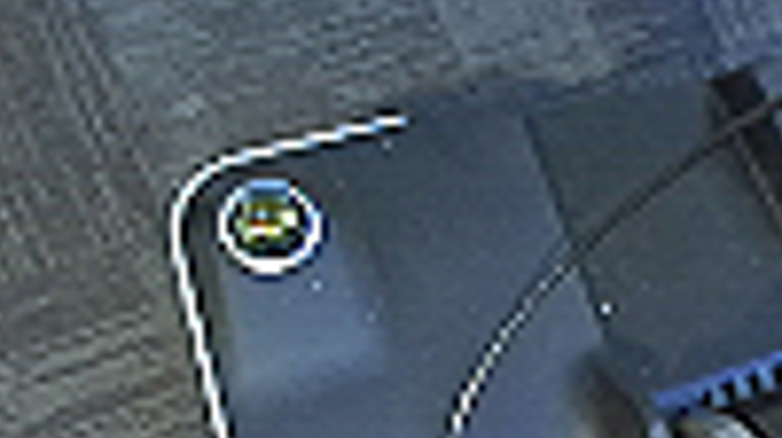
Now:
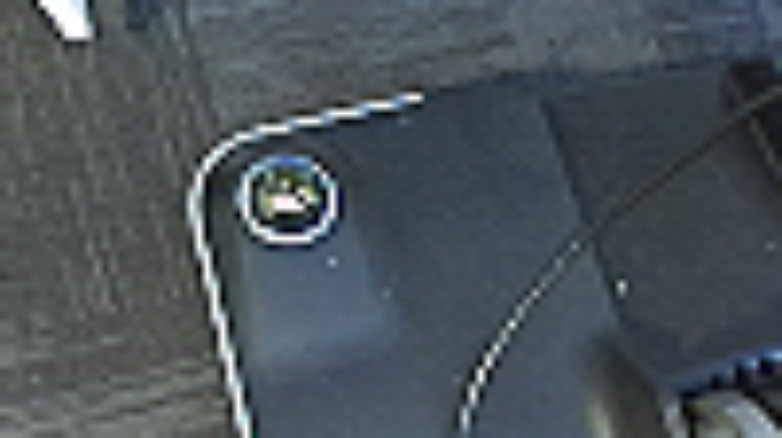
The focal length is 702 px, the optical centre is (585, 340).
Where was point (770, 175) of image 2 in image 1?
[754, 189]
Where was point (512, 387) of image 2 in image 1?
[497, 411]
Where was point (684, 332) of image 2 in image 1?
[670, 350]
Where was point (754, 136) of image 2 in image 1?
[739, 151]
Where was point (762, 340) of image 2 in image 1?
[749, 356]
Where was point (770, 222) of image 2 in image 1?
[756, 237]
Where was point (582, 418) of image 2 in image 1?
out of view
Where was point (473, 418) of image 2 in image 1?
out of view
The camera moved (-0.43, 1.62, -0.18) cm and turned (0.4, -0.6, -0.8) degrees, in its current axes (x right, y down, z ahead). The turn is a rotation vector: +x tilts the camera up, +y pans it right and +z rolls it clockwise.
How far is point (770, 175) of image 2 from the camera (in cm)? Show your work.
Same point in image 1: (754, 189)
Lens distortion: small
With the camera's turn undone = (754, 189) rotated by (-0.4, 0.6, 0.8) degrees = (764, 196)
Shift in y = 196 - 175 = 21 px
Pixels from centre = 196 - 340 = -144 px
Depth = (focal length × move down - pixels from centre × move ahead) / shift = (702 × 1.62 - (-144) × (-0.18)) / 21 = (1137.24 - 25.92) / 21 = 1111.32 / 21 = 52.9 cm
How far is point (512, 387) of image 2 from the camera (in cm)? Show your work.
Same point in image 1: (497, 411)
Lens distortion: small
With the camera's turn undone = (497, 411) rotated by (-0.4, 0.6, 0.8) degrees = (503, 415)
Shift in y = 415 - 387 = 28 px
Pixels from centre = 415 - 340 = 75 px
Depth = (focal length × move down - pixels from centre × move ahead) / shift = (702 × 1.62 - 75 × (-0.18)) / 28 = (1137.24 - (-13.5)) / 28 = 1150.74 / 28 = 41.1 cm
